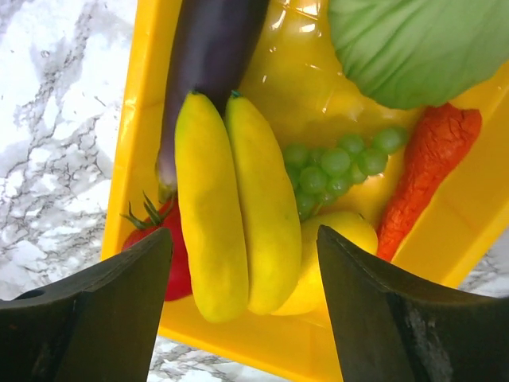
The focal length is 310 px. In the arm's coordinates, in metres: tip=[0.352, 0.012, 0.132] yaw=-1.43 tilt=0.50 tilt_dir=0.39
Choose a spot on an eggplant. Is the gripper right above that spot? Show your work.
Eggplant: pixel (207, 55)
Going straight down, the gripper lands at: (253, 204)
Error right in the image ≈ -0.032 m
Error up in the image ≈ 0.080 m
Image right, in the arm's axes = (cos(yaw), sin(yaw)) = (cos(-1.43), sin(-1.43)) = (0.140, -0.990)
Image up, in the arm's axes = (-sin(yaw), cos(yaw)) = (0.990, 0.140)
Move = error right × image right + error up × image up = -0.032 × (0.140, -0.990) + 0.080 × (0.990, 0.140) = (0.075, 0.043) m
Goal = tip + move = (0.352, 0.012) + (0.075, 0.043) = (0.427, 0.055) m
Distance to move = √(0.075² + 0.043²) = 0.086 m
Lined up (within 0.02 m)? 0.086 ≥ 0.02, so no
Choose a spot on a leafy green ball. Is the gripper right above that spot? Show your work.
Leafy green ball: pixel (414, 48)
Going straight down, the gripper lands at: (253, 204)
Error right in the image ≈ 0.075 m
Error up in the image ≈ 0.081 m
Image right, in the arm's axes = (cos(yaw), sin(yaw)) = (cos(-1.43), sin(-1.43)) = (0.140, -0.990)
Image up, in the arm's axes = (-sin(yaw), cos(yaw)) = (0.990, 0.140)
Move = error right × image right + error up × image up = 0.075 × (0.140, -0.990) + 0.081 × (0.990, 0.140) = (0.091, -0.063) m
Goal = tip + move = (0.352, 0.012) + (0.091, -0.063) = (0.443, -0.051) m
Distance to move = √(0.091² + (-0.063)²) = 0.111 m
Lined up (within 0.02 m)? 0.111 ≥ 0.02, so no
